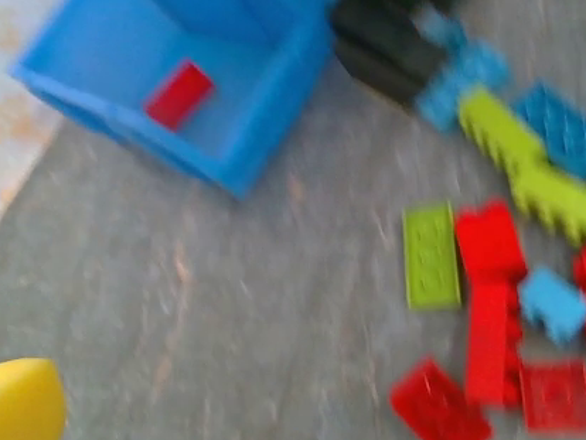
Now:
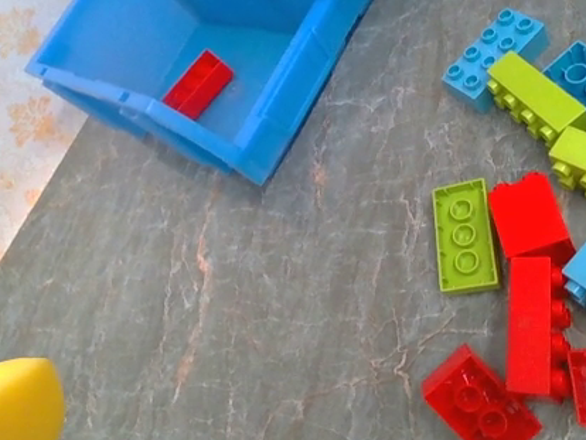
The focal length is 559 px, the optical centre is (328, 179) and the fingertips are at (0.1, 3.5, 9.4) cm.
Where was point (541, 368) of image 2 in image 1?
[496, 378]
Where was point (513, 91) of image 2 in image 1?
[480, 121]
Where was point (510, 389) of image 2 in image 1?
[468, 397]
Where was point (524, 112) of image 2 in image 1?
[489, 142]
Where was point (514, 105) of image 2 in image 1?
[480, 134]
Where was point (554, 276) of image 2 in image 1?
[510, 297]
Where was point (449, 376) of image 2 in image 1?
[414, 384]
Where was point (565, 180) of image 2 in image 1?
[522, 207]
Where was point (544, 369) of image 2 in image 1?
[498, 380]
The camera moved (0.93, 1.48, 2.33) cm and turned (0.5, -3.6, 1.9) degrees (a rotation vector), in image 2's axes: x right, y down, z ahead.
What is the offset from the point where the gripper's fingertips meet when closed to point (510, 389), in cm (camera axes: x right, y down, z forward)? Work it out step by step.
Match in image 1: (468, 397)
Lens distortion: small
Corrected for the turn = (468, 397) rotated by (-0.5, 3.6, -1.9) degrees = (514, 401)
Parallax in y = 401 - 389 = 12 px
Pixels from centre = 401 - 179 = 222 px
Depth = (focal length * move down - pixels from centre * move ahead) / parallax = (559 * 1.48 - 222 * 2.33) / 12 = (827.32 - 517.26) / 12 = 310.06 / 12 = 25.8 cm
Right of the camera = (x - centre x) * depth / focal length = (510 - 328) * 25.8 / 559 = 8.4 cm
Down from the camera = (y - centre y) * depth / focal length = (389 - 179) * 25.8 / 559 = 9.7 cm
Offset = (right, down, depth) - fingertips = (8.4, 9.7, 25.8) - (0.1, 3.5, 9.4) = (8.3, 6.2, 16.4) cm
Between the fingers? no
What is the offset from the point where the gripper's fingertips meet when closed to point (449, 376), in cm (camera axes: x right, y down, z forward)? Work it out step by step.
Match in image 1: (414, 384)
Lens distortion: small, but the point shifts too little to triangulate reliably
Depth by eye ≈ 26.4 cm
Right of the camera = (x - centre x) * depth / focal length = (449 - 328) * 26.4 / 559 = 5.7 cm
Down from the camera = (y - centre y) * depth / focal length = (376 - 179) * 26.4 / 559 = 9.3 cm
Offset = (right, down, depth) - fingertips = (5.7, 9.3, 26.4) - (0.1, 3.5, 9.4) = (5.6, 5.8, 17.0) cm
Between the fingers? no
